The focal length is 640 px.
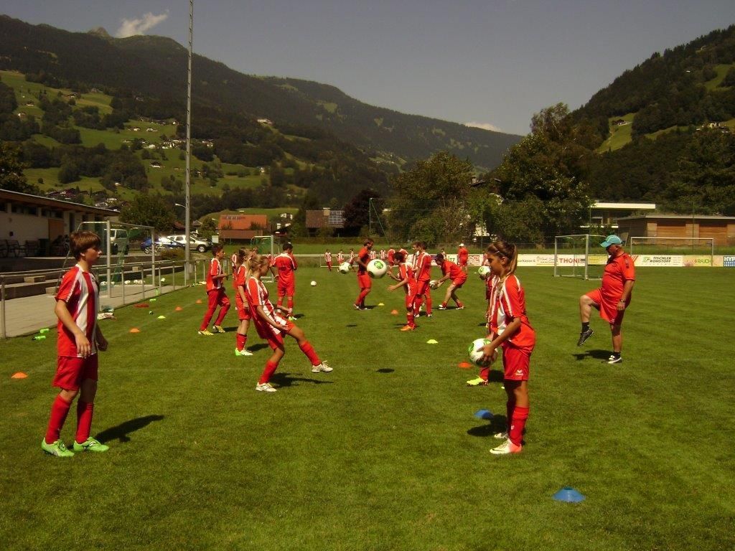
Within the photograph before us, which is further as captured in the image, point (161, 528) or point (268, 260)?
point (268, 260)

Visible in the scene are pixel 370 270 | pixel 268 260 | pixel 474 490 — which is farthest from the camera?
pixel 370 270

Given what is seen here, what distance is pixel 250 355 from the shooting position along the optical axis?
39.1 feet

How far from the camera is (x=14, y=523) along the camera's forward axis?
4.70m

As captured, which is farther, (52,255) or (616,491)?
(52,255)

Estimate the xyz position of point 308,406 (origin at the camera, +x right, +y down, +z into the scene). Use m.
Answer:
(-0.75, 1.66, 8.08)

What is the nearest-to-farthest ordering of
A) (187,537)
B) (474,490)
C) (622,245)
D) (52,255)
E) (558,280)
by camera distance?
(187,537)
(474,490)
(622,245)
(558,280)
(52,255)

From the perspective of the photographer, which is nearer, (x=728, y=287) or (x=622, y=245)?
(x=622, y=245)

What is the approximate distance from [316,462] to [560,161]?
217 ft

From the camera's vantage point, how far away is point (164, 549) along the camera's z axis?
4.33 m

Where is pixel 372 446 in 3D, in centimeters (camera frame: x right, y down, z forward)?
(5, 173, 646)

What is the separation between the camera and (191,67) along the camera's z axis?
117 feet

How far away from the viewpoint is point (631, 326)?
15.3 m

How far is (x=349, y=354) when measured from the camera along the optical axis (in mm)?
11867

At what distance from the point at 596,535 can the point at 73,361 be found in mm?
4743

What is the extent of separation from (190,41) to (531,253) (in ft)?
87.4

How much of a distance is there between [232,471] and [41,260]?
113 feet

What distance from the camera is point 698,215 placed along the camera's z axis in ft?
196

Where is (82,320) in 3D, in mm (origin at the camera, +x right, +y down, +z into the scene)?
(-2711, 427, 6082)

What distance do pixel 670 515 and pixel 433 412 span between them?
131 inches

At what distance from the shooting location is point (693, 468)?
19.0ft

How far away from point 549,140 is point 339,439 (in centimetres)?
6716

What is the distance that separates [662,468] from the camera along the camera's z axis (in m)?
5.81
